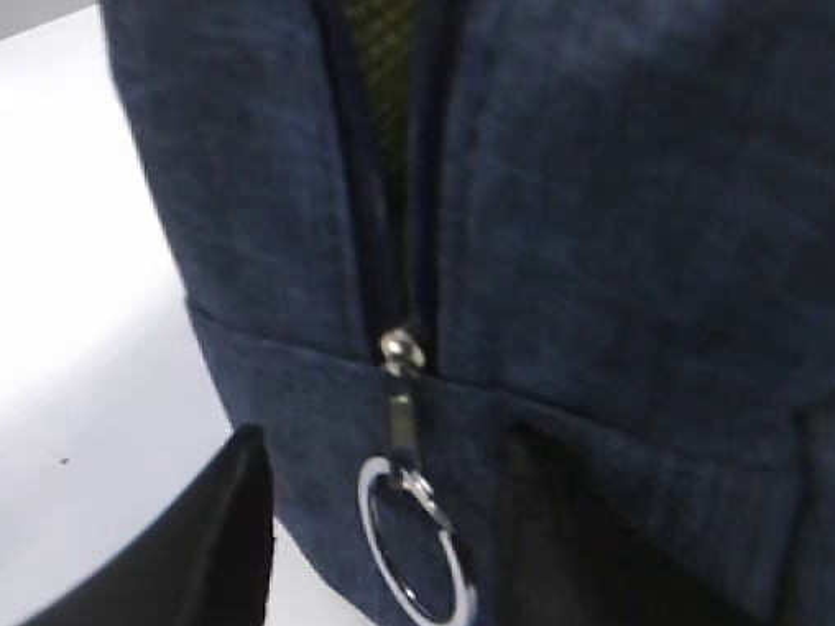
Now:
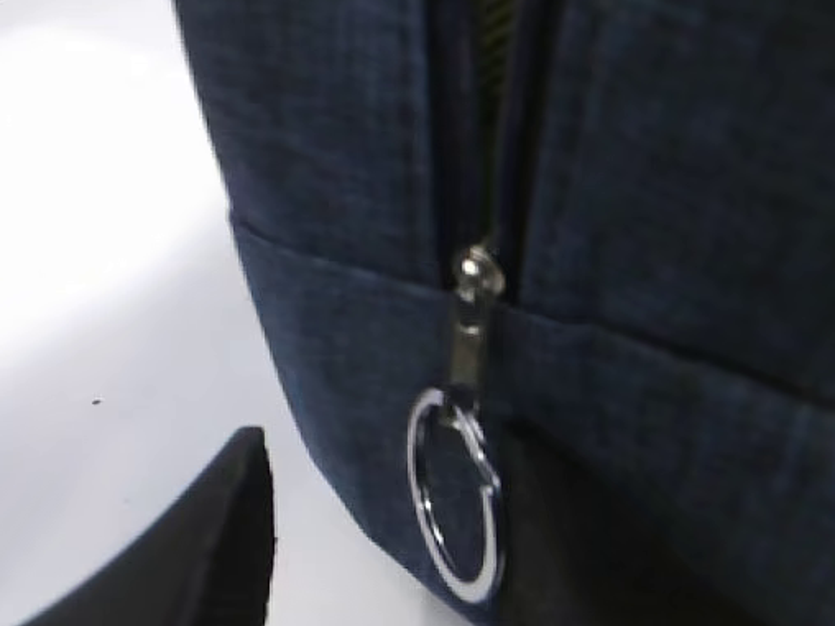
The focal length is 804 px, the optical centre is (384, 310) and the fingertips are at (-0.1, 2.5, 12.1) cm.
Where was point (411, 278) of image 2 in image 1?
[346, 355]
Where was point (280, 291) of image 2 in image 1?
[233, 367]
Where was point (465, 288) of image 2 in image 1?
[392, 363]
